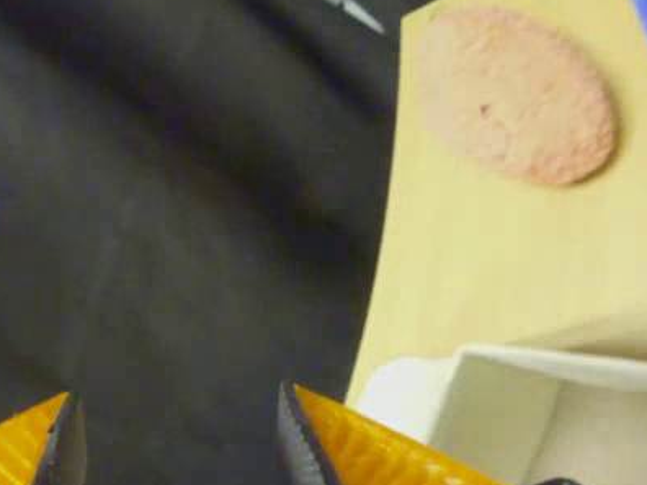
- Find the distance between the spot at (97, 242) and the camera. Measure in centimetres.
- About 49.4 centimetres.
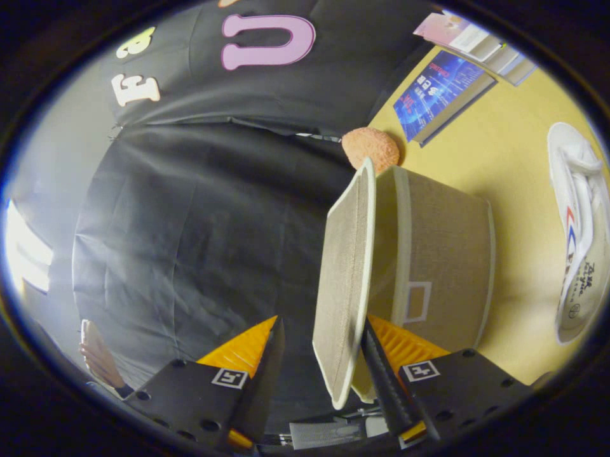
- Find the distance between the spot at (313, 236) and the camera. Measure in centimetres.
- About 71.7 centimetres.
